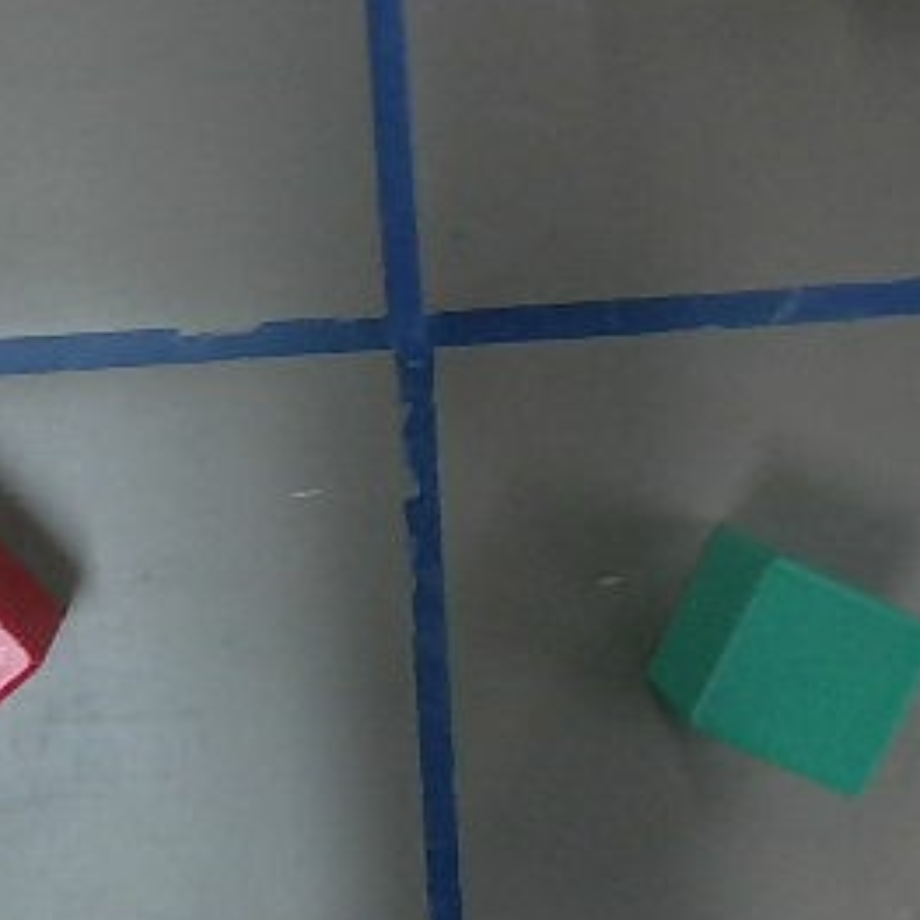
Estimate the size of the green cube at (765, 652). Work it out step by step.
Real size ≈ 6.2 cm
Endpoints: (679, 609), (901, 720)
Size in the image = √((901 - 679)² + (720 - 609)²) = 248 px
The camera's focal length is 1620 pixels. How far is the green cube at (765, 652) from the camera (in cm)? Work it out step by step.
Distance = focal length × real size / size in the image = 1620 × 6.2 / 248 = 40.5 cm
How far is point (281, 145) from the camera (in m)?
0.43
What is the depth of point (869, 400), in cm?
44.8
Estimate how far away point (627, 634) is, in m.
0.46
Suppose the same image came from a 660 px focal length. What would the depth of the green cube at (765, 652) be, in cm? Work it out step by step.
Distance = focal length × real size / size in the image = 660 × 6.2 / 248 = 16.5 cm
